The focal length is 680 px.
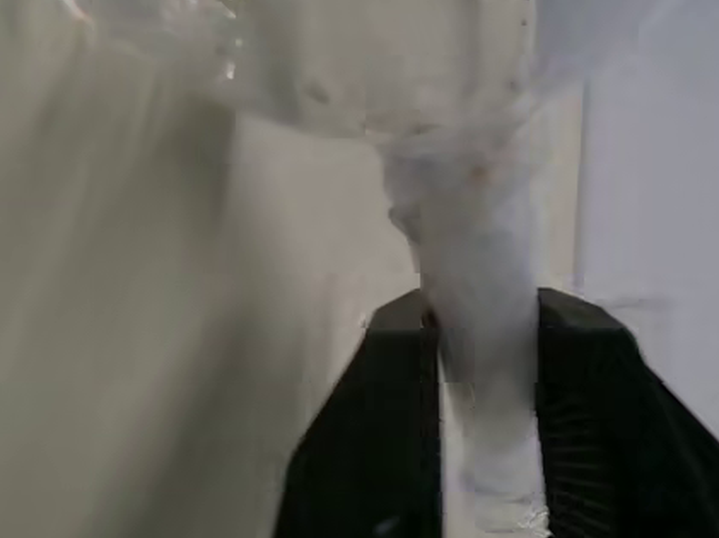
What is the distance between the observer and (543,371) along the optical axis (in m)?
0.074

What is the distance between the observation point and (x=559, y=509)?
7.4 centimetres

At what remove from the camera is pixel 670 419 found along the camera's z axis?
0.065 metres

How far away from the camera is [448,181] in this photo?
0.089m

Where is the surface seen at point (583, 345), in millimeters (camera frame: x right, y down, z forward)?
(25, 9, 72)

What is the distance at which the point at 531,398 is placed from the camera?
81 millimetres

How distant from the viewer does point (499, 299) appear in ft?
0.264

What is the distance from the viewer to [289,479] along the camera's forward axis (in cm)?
6.4

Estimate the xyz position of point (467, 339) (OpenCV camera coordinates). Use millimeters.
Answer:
(13, 9, 81)

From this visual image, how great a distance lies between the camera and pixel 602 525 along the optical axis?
6.4 centimetres

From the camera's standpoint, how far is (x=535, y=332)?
3.13 inches

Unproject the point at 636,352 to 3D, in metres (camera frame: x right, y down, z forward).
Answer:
(0.031, 0.009, 0.073)
